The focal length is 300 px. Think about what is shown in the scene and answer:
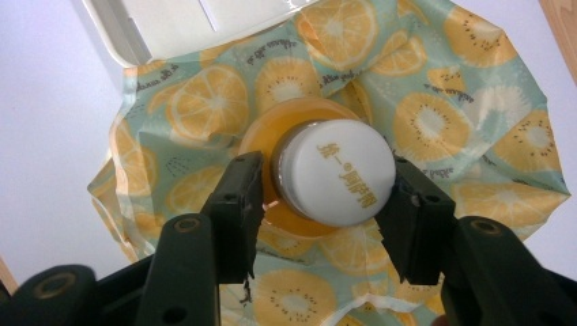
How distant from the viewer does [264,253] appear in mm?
174

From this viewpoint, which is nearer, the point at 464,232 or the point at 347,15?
the point at 464,232

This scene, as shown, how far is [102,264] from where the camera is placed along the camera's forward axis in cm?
22.5

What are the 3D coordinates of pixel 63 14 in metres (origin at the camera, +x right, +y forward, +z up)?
(-0.171, 0.223, 0.113)

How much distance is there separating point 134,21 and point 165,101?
4.62 inches

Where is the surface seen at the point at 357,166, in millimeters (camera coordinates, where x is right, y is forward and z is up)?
(20, 85, -1)

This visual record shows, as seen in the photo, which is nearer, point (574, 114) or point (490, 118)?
point (490, 118)

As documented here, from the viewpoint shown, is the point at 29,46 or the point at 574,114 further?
the point at 574,114

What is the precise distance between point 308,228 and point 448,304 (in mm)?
61

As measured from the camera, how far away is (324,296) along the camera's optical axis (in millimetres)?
172

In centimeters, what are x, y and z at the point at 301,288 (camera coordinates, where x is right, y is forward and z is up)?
(0.8, 17.1, -7.3)

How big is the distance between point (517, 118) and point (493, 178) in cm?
3.8

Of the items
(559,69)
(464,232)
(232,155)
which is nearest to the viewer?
(464,232)

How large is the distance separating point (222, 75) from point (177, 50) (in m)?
0.10

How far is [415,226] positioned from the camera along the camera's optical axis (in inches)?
3.00

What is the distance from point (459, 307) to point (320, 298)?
0.383 feet

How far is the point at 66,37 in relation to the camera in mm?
224

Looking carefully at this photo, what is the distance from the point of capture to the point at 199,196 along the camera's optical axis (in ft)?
0.74

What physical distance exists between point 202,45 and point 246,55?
3.20 inches

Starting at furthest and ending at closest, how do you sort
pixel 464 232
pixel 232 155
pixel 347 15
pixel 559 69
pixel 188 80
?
pixel 559 69
pixel 232 155
pixel 347 15
pixel 188 80
pixel 464 232

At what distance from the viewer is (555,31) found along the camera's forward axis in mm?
299

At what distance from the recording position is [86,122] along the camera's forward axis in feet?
0.74

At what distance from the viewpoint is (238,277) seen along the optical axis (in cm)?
7.8
